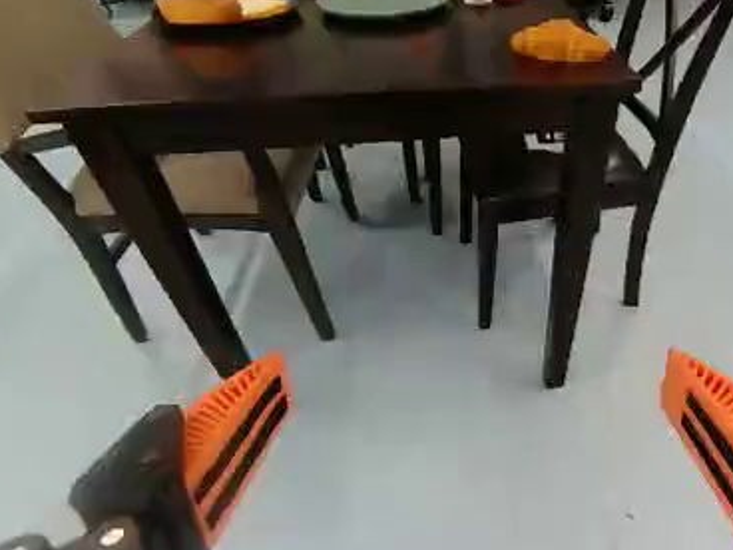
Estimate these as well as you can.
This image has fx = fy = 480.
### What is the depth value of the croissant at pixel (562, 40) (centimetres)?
Approx. 60.5 cm.

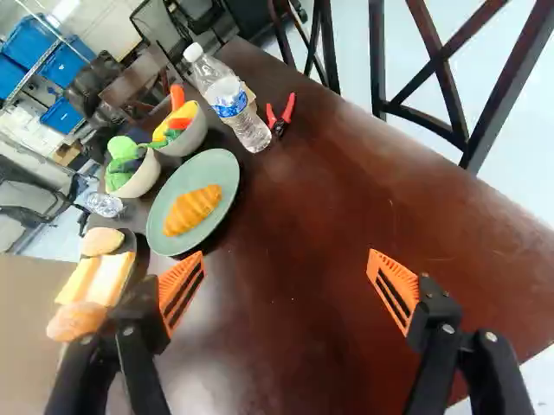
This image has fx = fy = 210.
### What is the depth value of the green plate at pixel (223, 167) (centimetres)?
Approx. 43.5 cm.

